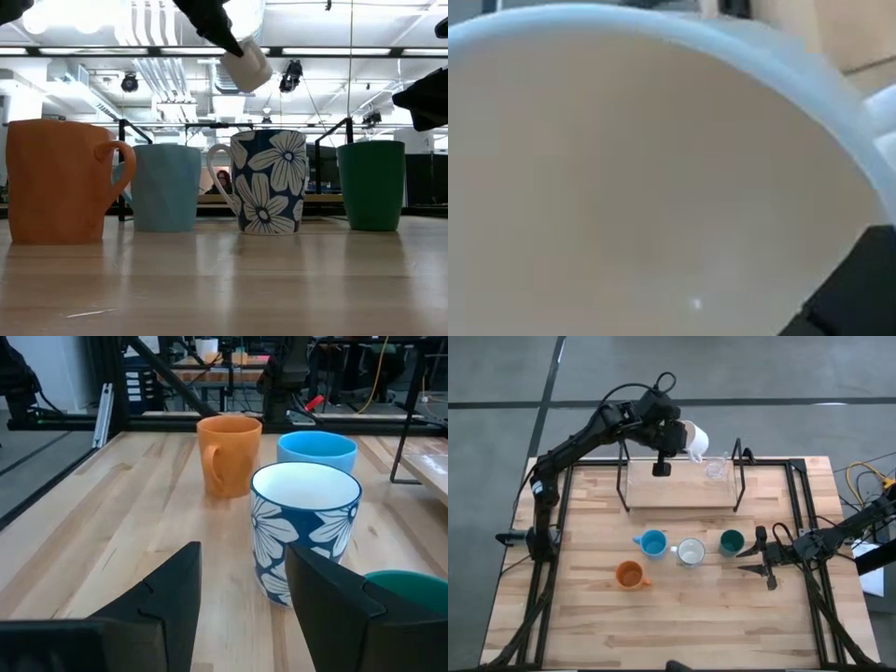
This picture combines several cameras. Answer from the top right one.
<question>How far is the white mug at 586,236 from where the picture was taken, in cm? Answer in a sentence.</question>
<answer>The estimated depth of the white mug at 586,236 from the camera is 13.9 cm.</answer>
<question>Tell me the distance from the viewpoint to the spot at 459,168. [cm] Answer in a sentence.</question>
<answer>Measured from the camera, the spot at 459,168 is 12.6 cm away.</answer>
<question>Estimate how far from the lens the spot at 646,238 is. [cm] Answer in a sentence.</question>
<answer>The spot at 646,238 is at a depth of 14.0 cm.</answer>
